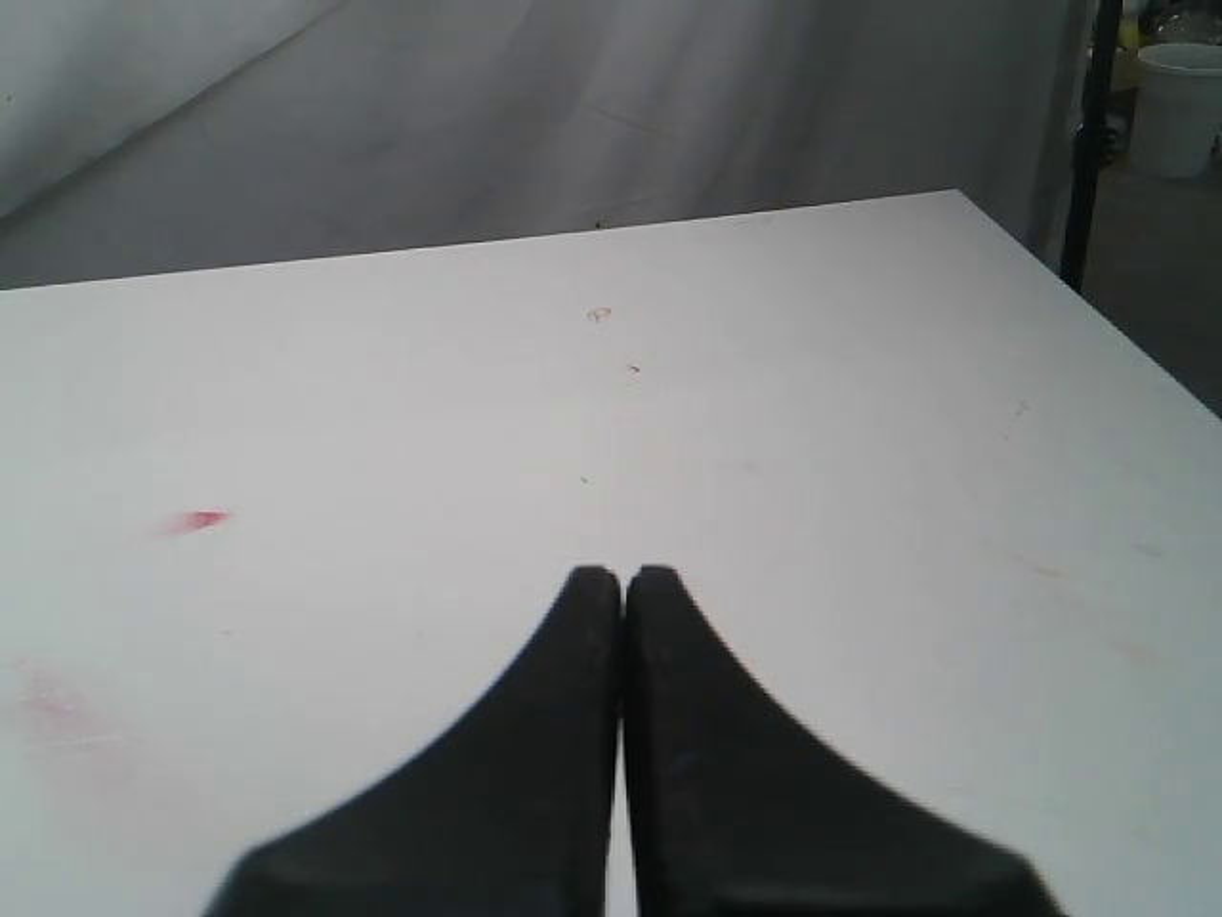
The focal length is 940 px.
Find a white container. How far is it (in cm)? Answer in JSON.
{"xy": [1177, 123], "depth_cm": 242.9}
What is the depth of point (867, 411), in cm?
46.5
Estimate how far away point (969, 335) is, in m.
0.520
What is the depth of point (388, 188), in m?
0.945
